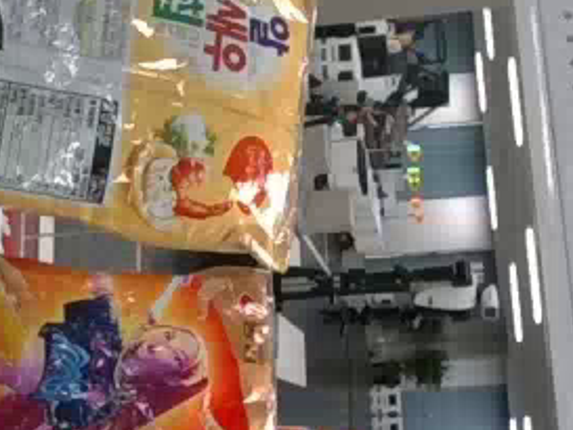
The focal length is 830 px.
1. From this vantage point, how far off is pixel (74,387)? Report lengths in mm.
Looks like 431 millimetres.
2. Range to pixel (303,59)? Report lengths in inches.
Close to 20.0 inches.
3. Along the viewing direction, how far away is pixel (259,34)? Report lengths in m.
I'd estimate 0.489 metres.
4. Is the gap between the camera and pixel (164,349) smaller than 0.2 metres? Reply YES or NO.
NO
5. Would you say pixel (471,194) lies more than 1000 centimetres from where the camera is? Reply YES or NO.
NO
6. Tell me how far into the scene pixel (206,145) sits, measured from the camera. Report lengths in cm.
46.7 centimetres, roughly.
